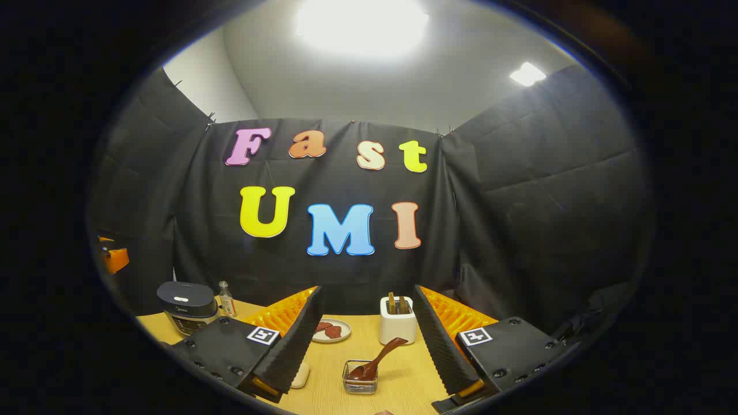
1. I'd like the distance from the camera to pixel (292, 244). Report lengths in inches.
35.7 inches from the camera.
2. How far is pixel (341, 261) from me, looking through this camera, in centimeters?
About 94.5 centimeters.
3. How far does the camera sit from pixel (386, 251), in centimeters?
101.3 centimeters.
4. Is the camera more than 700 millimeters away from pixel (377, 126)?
yes
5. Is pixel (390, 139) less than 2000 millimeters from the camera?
yes
